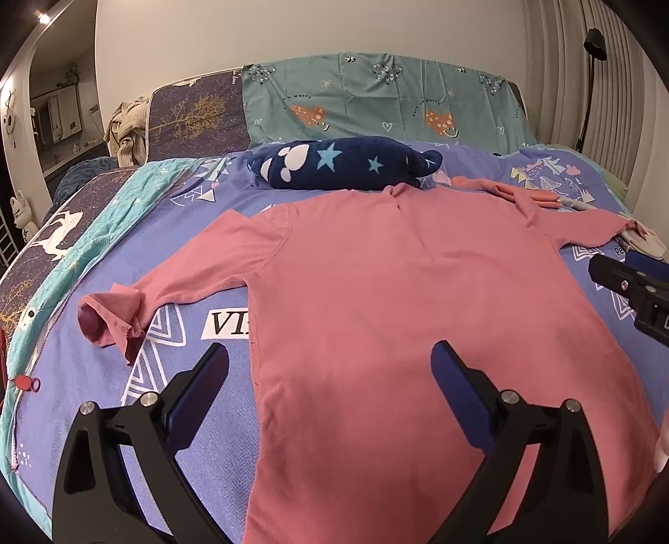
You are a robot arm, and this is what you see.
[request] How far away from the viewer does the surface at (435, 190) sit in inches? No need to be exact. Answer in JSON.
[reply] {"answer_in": 16}
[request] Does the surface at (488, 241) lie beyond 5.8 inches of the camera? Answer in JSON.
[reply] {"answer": true}
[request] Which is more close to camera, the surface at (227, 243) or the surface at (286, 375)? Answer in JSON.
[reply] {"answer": "surface at (286, 375)"}
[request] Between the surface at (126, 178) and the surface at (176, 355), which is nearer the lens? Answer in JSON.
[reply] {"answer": "surface at (176, 355)"}
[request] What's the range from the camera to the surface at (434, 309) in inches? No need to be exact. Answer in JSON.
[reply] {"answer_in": 8}
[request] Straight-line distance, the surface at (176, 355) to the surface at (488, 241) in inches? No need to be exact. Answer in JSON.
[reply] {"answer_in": 15}
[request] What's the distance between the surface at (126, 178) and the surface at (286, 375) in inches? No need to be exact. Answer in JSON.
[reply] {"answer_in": 31}
